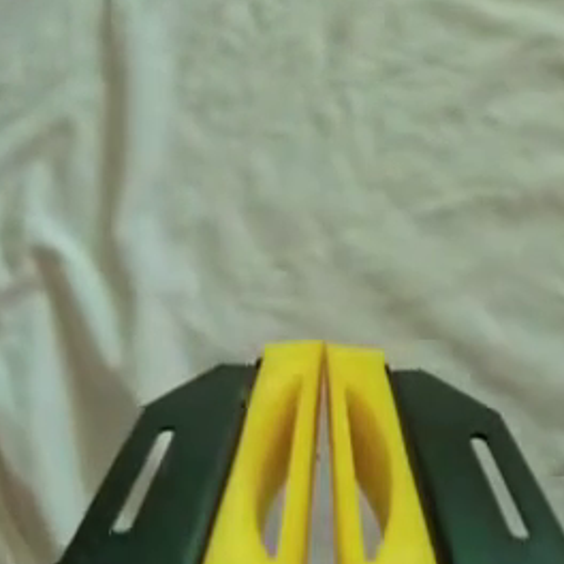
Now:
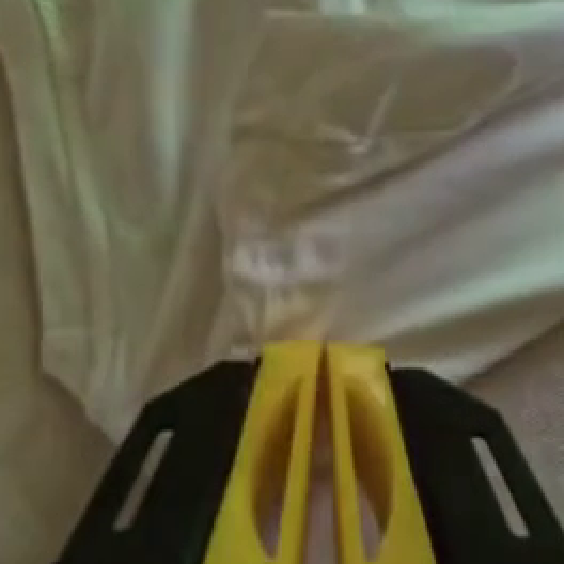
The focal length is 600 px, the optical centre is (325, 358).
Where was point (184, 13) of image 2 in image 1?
[61, 439]
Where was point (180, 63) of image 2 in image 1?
[67, 487]
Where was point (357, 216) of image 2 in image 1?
out of view
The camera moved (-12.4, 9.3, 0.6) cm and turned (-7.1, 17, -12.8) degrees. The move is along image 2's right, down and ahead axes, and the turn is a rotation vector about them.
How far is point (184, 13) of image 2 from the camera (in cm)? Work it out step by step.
In image 1: (61, 439)
Lens distortion: too large to triangulate
Depth by eye ≈ 18.3 cm
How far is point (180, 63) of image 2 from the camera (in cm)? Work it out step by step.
In image 1: (67, 487)
Lens distortion: too large to triangulate
Depth by eye ≈ 18.2 cm
